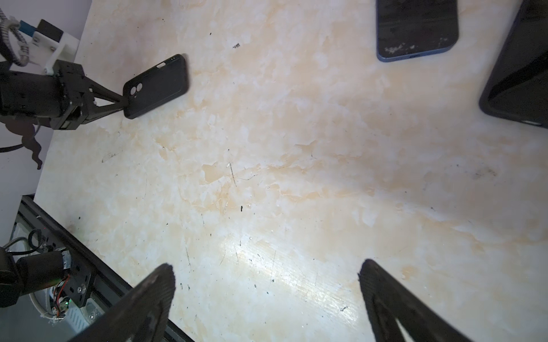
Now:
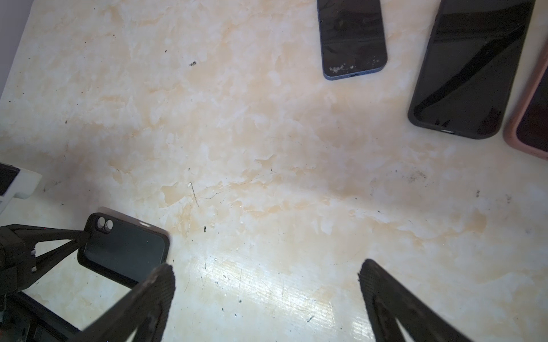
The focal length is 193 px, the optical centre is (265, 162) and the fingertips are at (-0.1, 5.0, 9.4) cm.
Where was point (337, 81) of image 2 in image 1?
[392, 62]
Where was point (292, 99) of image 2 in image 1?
[338, 82]
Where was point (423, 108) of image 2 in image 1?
[501, 93]
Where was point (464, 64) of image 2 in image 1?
out of view
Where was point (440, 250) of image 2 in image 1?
[507, 258]
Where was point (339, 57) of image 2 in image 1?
[398, 37]
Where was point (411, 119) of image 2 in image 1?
[483, 107]
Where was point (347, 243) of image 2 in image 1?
[391, 237]
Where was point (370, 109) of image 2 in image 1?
[430, 95]
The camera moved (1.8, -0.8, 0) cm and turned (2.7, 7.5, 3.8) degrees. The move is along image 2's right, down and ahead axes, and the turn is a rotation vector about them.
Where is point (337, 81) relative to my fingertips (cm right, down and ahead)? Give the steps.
Match in image 1: (392, 62)
Lens distortion: small, but non-square pixels can throw off triangulation
Depth by eye ~ 23.7 cm
Right of the camera ~ 8.8 cm
Down from the camera ~ -9.4 cm
From the fingertips = (right, down, depth) - fingertips = (8.8, -9.4, 23.7) - (-0.1, 5.0, 9.4) = (8.9, -14.4, 14.3) cm
Is that point where the fingertips would close? no
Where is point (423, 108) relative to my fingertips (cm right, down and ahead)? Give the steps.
Match in image 1: (501, 93)
Lens distortion: small
Corrected for the turn = (501, 93) rotated by (-2.7, -7.5, -3.8) degrees = (440, 99)
Disparity in x = 440 - 423 = 17 px
Pixels from centre = 440 - 265 = 175 px
Depth = (focal length * move right - pixels from centre * move ahead) / disparity = (193 * 1.8 - 175 * 0) / 17 = (347.4 - 0) / 17 = 347.4 / 17 = 20.4 cm
Right of the camera ~ 16.8 cm
Down from the camera ~ -5.4 cm
From the fingertips = (right, down, depth) - fingertips = (16.8, -5.4, 20.4) - (-0.1, 5.0, 9.4) = (16.9, -10.4, 11.0) cm
Is that point where the fingertips would close? no
